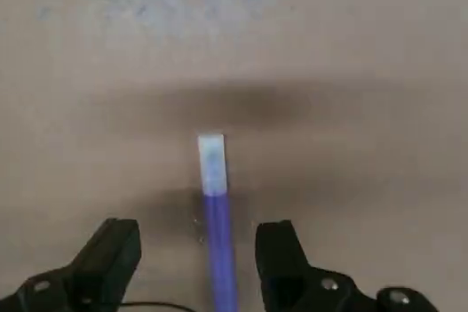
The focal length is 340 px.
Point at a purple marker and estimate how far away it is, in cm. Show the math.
Location: (210, 144)
Endpoints: (208, 233), (230, 231)
Size in the image = √((230 - 208)² + (233 - 231)²) = 22 px
Physical size ≈ 1.4 cm
Depth = focal length · physical size / size in the image = 340 · 1.4 / 22 = 21.6 cm
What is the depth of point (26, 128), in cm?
21.5
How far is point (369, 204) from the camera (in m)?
0.225
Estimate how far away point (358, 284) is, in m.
0.236
